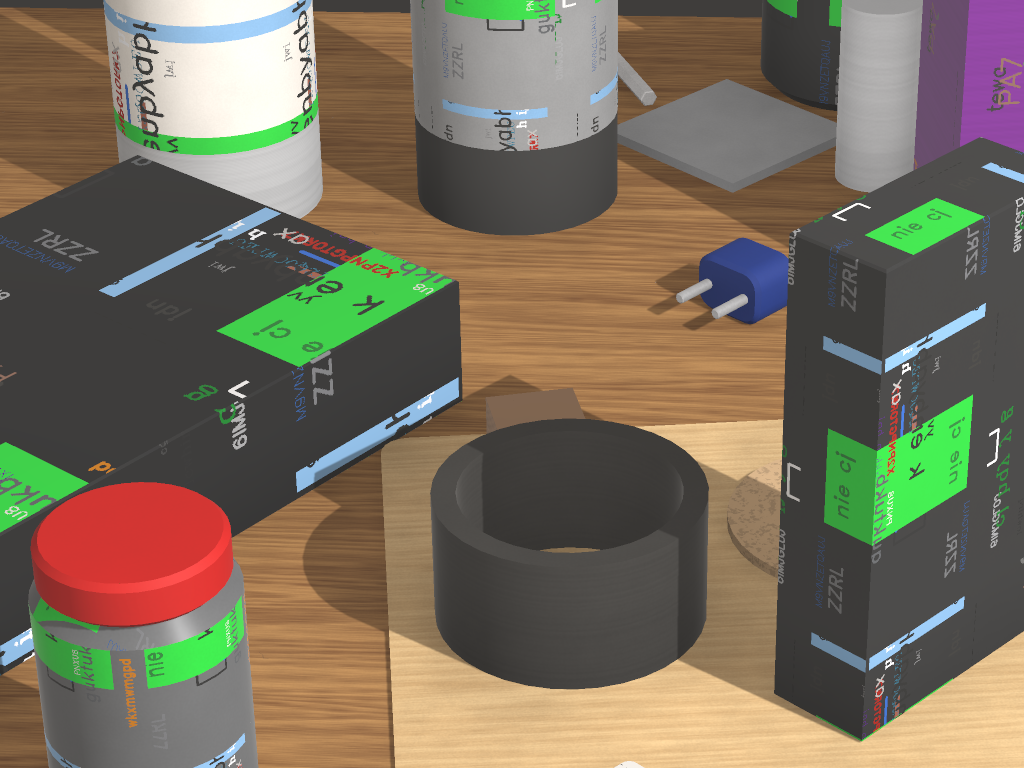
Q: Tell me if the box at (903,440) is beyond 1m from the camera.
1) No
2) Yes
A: 1)
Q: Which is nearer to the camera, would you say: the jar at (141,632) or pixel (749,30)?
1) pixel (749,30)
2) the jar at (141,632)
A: 2)
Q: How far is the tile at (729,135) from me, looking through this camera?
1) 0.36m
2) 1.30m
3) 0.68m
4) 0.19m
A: 2)
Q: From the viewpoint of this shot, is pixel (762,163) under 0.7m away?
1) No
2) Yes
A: 1)
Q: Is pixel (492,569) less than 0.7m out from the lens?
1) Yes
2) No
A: 2)
